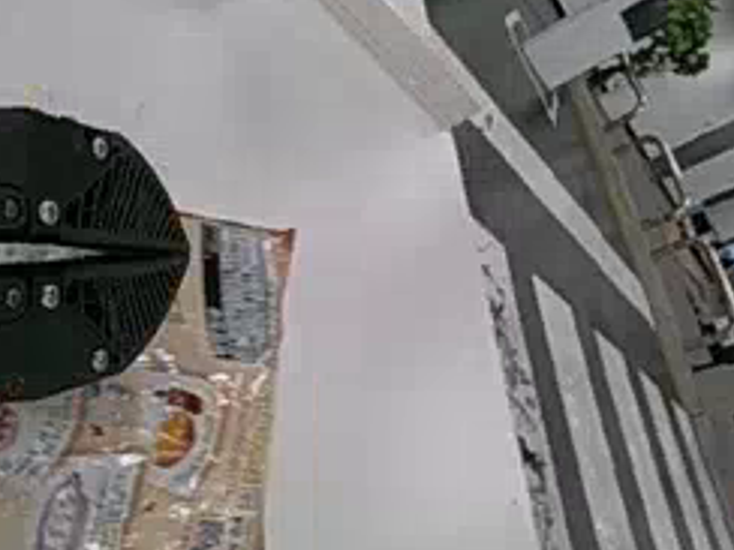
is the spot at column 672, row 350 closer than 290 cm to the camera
No.
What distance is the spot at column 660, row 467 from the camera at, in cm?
423.2 cm.
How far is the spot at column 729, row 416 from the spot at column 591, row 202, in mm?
3123 mm.
